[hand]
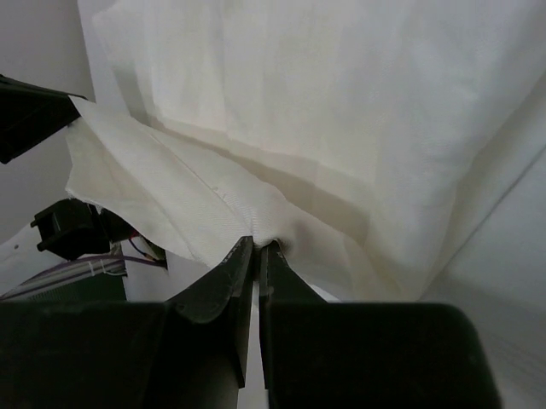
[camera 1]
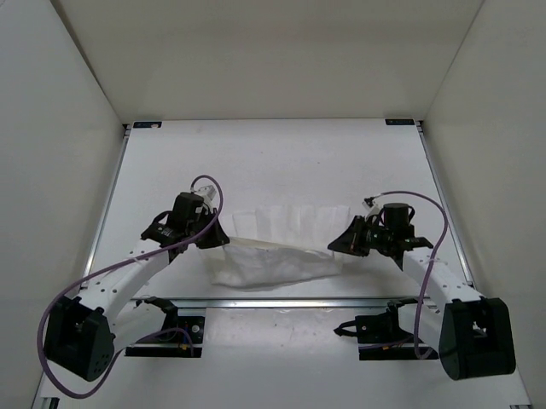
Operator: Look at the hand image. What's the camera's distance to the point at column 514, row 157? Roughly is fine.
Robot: about 0.13 m
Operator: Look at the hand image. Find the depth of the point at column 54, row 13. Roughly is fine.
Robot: about 0.61 m
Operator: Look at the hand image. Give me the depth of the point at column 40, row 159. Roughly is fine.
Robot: about 0.70 m
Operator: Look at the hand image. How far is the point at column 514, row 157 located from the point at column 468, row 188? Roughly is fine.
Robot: about 0.02 m
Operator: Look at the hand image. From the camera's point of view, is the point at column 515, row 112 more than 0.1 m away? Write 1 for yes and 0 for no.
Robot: 1
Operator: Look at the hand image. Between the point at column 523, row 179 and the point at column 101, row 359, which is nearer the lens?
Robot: the point at column 101, row 359
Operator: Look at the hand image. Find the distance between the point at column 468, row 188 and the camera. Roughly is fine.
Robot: about 0.15 m
